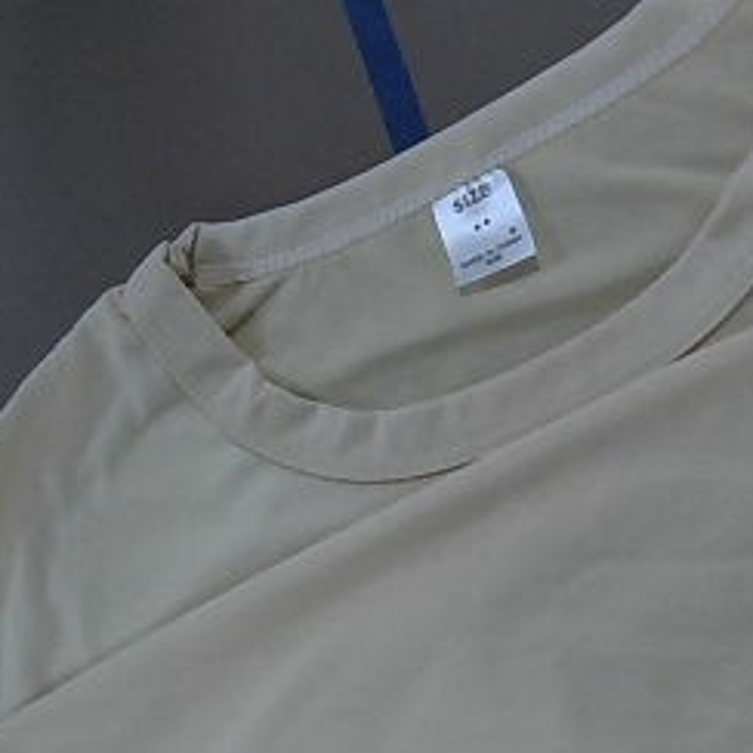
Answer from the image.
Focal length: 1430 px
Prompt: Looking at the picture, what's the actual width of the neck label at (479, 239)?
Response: about 2.1 centimeters

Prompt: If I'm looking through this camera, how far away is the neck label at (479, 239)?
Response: about 34.3 centimeters

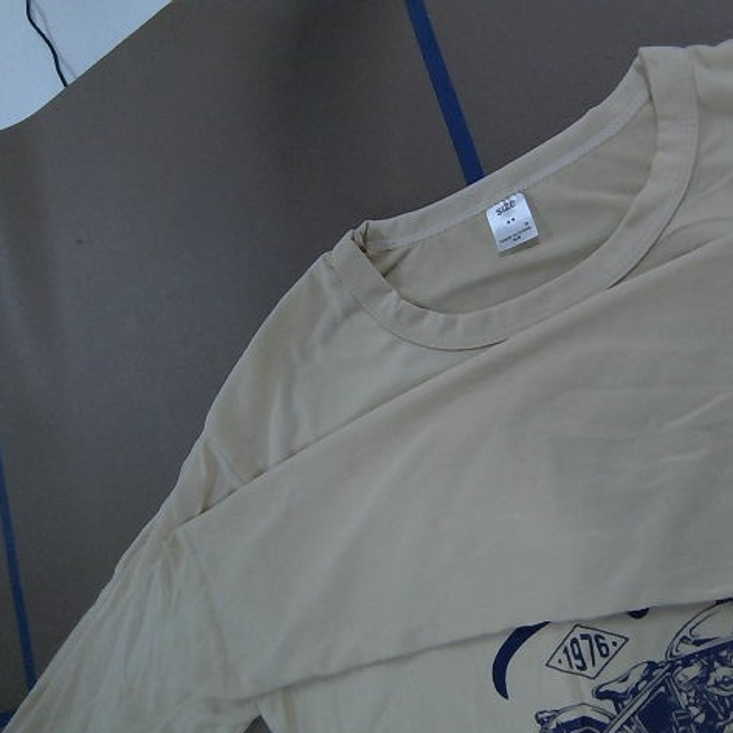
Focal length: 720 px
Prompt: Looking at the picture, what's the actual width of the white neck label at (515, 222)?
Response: about 2.0 centimeters

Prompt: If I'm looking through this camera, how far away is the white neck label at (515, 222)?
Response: about 34.2 centimeters

